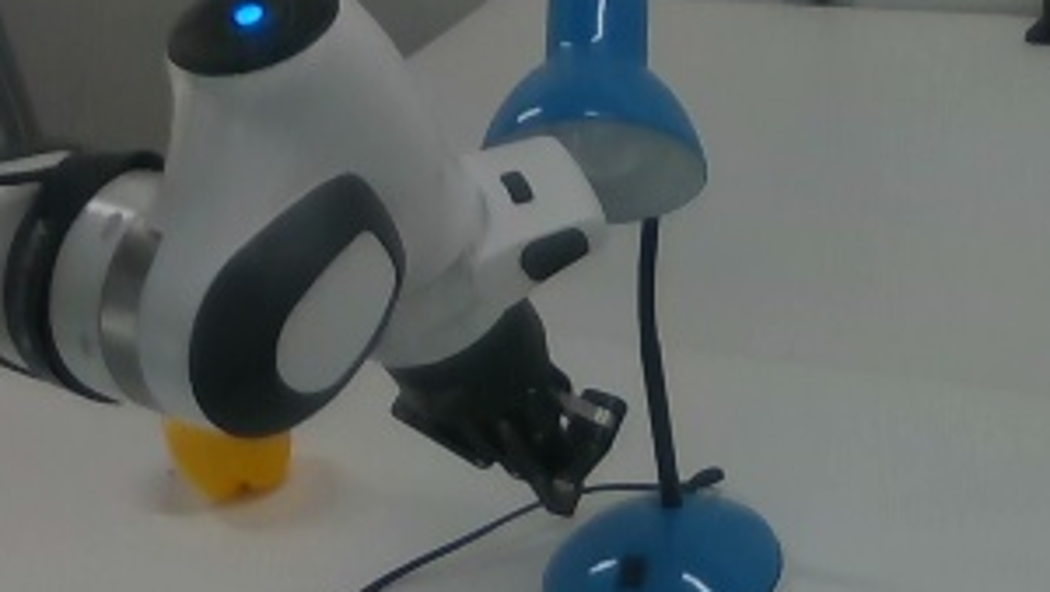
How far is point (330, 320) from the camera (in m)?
0.838
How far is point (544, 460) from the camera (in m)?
1.062
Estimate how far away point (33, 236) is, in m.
0.843
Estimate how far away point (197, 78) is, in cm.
81.8
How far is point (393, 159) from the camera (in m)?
0.865
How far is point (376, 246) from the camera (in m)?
0.851
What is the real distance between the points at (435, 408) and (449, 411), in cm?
0.7
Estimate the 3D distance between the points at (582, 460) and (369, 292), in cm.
21.5
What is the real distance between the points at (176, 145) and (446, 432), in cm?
27.8
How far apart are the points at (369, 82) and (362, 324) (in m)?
0.096
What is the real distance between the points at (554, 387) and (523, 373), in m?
0.031
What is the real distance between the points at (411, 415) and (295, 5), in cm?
27.4
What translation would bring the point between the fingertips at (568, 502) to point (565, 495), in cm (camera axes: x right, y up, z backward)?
0.1, 0.4, 2.1
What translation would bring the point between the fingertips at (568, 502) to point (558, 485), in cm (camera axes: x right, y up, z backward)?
-0.2, 1.0, 3.0
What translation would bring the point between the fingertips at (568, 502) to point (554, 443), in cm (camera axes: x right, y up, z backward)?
-0.2, 3.1, 4.1
